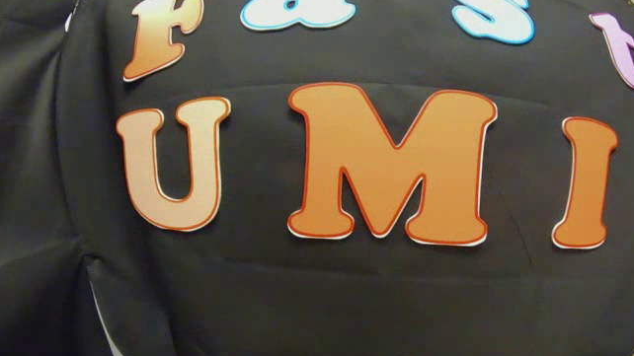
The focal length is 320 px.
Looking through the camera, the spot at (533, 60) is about 0.481 m away.
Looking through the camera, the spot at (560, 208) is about 0.481 m away.
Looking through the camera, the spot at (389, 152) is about 0.528 m away.
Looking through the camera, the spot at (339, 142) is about 0.540 m away.
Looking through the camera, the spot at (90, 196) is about 0.692 m away.
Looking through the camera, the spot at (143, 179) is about 0.641 m away.
